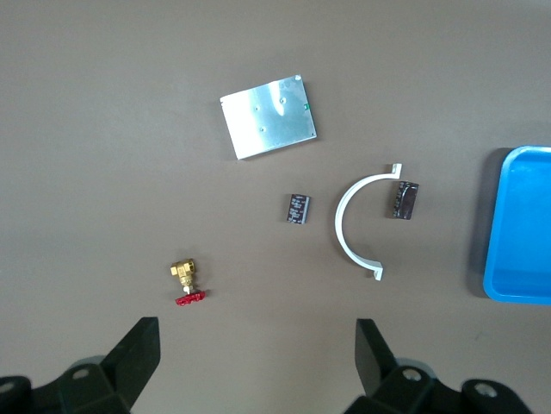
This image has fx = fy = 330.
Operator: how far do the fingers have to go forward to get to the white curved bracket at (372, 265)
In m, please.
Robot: 0.40
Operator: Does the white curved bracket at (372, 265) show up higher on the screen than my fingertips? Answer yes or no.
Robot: Yes.
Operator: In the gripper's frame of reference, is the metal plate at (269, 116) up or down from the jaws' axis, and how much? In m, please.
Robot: 0.18 up
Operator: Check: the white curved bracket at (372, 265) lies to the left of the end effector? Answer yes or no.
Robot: No.
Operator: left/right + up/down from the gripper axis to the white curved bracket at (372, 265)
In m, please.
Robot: 0.17 to the right, then 0.07 down
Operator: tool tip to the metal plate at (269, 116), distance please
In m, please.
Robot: 0.41
